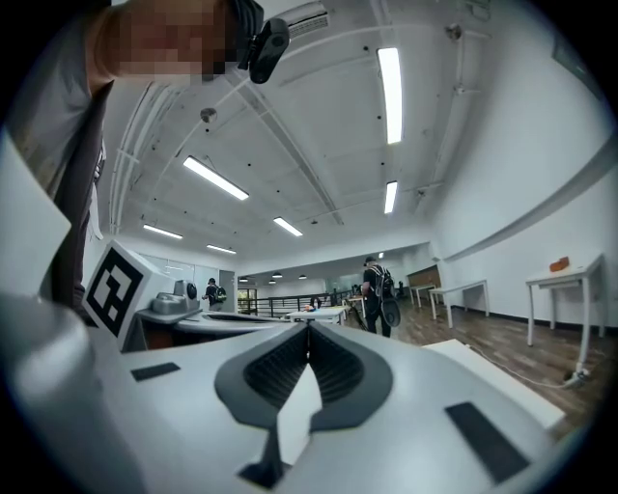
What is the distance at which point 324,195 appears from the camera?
3451 millimetres

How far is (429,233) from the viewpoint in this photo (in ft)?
12.100

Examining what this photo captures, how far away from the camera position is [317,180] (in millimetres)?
2886

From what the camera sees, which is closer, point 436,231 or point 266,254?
point 436,231

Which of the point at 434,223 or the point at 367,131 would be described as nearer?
the point at 367,131

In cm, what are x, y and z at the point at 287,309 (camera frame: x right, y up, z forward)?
(-85.9, -220.7, 519.4)

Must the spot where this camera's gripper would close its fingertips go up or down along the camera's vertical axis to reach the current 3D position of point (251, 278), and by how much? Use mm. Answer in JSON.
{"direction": "down", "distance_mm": 1144}

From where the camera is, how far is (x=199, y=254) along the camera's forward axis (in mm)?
4838

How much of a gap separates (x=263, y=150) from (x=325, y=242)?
341.5 centimetres

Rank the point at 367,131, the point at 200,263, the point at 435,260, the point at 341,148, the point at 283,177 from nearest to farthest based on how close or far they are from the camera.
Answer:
the point at 367,131 < the point at 341,148 < the point at 283,177 < the point at 435,260 < the point at 200,263

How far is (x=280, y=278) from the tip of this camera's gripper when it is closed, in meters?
5.768

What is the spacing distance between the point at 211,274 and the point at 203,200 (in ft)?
10.399

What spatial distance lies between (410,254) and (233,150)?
21.004 ft

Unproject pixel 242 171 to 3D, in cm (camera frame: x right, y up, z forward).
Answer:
(-141.2, 165.6, 268.1)

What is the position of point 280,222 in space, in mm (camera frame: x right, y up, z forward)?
(-714, 667, 3424)

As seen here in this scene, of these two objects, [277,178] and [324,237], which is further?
[324,237]

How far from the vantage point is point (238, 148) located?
2155 mm

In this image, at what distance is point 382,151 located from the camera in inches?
90.20

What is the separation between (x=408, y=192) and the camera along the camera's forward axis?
10.517ft

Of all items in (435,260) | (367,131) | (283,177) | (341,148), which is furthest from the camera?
(435,260)

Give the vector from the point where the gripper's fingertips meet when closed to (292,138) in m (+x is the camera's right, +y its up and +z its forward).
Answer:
(-0.290, 1.879, 1.925)

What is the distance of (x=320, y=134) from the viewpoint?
2019 millimetres

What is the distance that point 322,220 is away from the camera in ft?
15.700

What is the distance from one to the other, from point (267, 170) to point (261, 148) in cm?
54.2

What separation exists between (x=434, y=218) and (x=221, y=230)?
692.5 centimetres

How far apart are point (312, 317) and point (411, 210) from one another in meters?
4.251

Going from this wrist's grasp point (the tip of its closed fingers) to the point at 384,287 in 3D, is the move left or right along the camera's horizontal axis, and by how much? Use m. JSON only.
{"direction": "right", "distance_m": 1.183}
